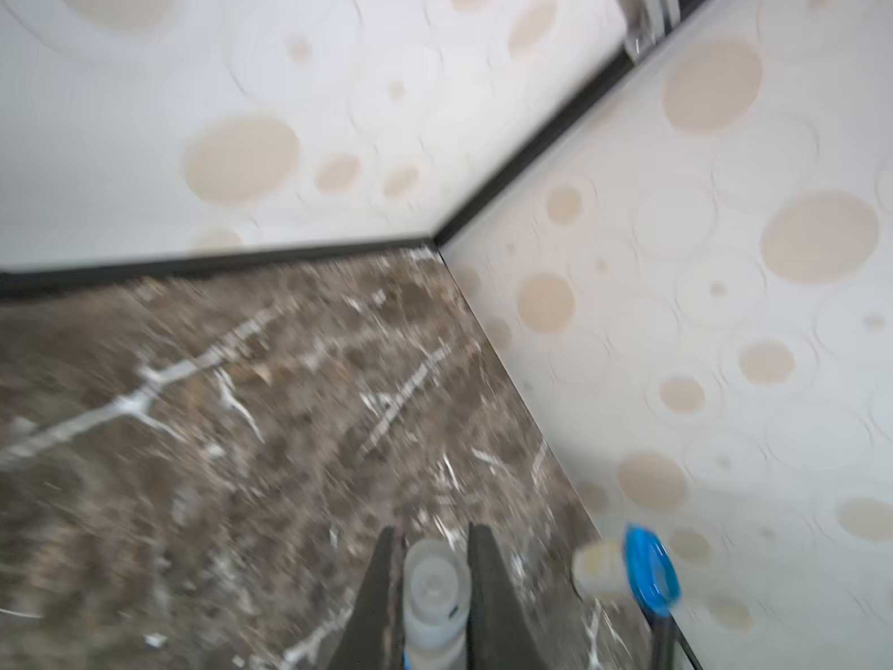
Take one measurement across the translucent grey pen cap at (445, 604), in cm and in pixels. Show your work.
True size ≈ 1.2 cm
Opposite edges: (402, 604), (470, 604)
Size in the image = 470 - 402 = 68 px
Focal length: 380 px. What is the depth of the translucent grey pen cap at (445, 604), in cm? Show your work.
Distance = focal length * true size / size in the image = 380 * 1.2 / 68 = 6.7 cm
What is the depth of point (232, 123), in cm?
30.7
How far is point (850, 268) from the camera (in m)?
0.459
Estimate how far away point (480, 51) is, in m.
0.387
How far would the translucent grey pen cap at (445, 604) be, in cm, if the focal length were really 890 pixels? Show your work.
Distance = focal length * true size / size in the image = 890 * 1.2 / 68 = 15.7 cm
